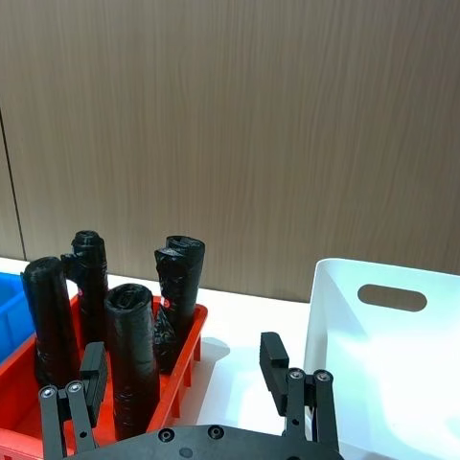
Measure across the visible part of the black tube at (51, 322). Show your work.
True size ≈ 3.6 cm
Endpoints: (35, 325), (71, 320)
Size in pixels = √((71 - 35)² + (325 - 320)²) = 36 px
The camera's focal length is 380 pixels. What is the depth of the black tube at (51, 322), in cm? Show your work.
Distance from the camera = focal length × true size / size in pixels = 380 × 3.6 / 36 = 38.0 cm
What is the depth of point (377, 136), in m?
0.499
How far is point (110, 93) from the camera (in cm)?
58.9
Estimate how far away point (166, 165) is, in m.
0.603
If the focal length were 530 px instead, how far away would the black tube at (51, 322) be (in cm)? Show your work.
Distance from the camera = focal length × true size / size in pixels = 530 × 3.6 / 36 = 53.0 cm
